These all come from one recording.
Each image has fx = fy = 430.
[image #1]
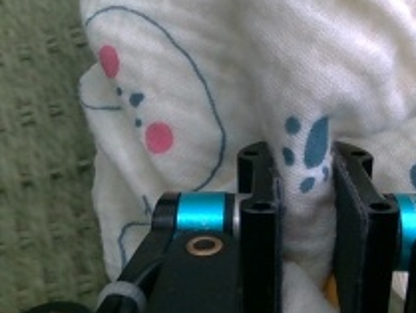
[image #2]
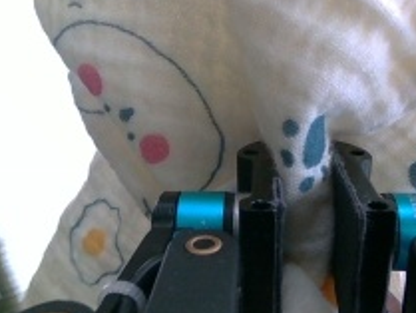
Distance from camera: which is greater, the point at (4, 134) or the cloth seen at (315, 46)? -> The point at (4, 134).
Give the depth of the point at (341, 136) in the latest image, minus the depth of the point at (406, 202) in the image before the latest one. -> 2.7 cm.
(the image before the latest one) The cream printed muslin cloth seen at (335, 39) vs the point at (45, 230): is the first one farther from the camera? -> No.
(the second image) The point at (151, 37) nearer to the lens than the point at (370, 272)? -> No.
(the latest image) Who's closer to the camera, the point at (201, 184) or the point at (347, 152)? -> The point at (347, 152).
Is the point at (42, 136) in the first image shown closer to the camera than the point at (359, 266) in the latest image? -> No.
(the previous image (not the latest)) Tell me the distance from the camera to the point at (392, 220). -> Approximately 7.2 cm.
